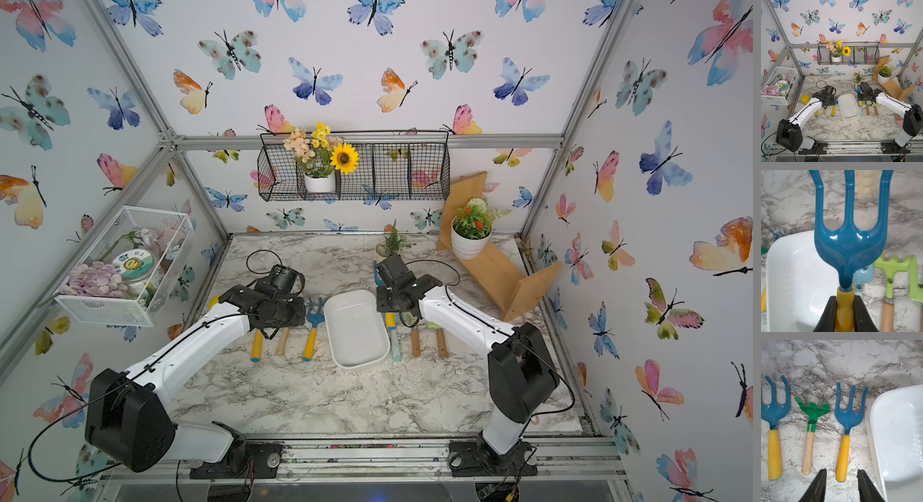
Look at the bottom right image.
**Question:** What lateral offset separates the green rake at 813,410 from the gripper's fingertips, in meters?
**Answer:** left: 0.066 meters

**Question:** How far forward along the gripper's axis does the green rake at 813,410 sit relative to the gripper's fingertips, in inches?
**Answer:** approx. 5.5 inches

